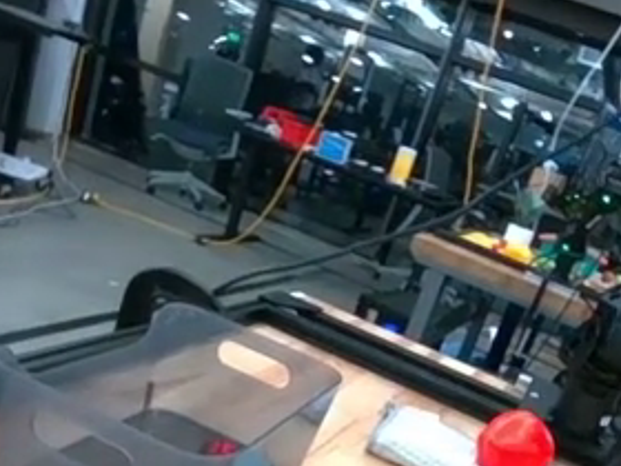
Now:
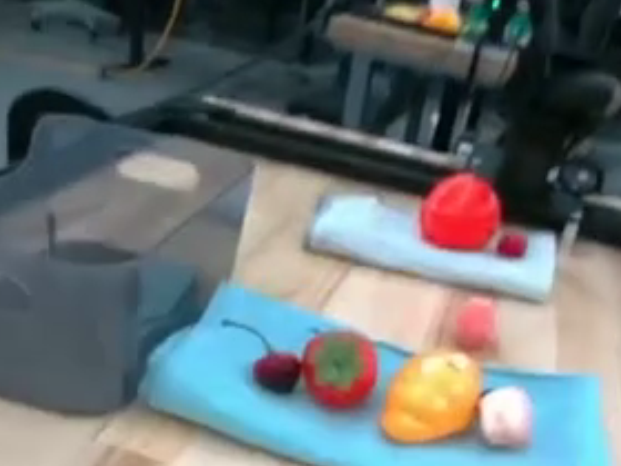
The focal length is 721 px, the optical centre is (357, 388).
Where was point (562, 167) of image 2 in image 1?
[614, 416]
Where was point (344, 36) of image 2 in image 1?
[425, 252]
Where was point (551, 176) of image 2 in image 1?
[603, 422]
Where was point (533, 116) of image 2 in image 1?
[592, 366]
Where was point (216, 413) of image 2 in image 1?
out of view
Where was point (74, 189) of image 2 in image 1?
[175, 363]
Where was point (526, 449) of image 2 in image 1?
out of view
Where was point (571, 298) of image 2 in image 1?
out of view
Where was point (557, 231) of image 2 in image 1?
out of view
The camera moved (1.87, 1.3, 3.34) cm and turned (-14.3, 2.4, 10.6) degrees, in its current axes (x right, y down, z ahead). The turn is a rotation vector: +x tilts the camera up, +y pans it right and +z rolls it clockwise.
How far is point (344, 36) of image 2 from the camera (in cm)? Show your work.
Match in image 1: (425, 252)
Lens distortion: small
With the camera's turn undone = (425, 252) rotated by (14.3, -2.4, -10.6) degrees = (353, 45)
Disparity in x = 353 - 344 = 9 px, too small to triangulate
Depth ≈ 188.7 cm
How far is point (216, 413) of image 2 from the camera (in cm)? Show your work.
Match in image 1: out of view, so can't triangulate
Depth ≈ 33.7 cm
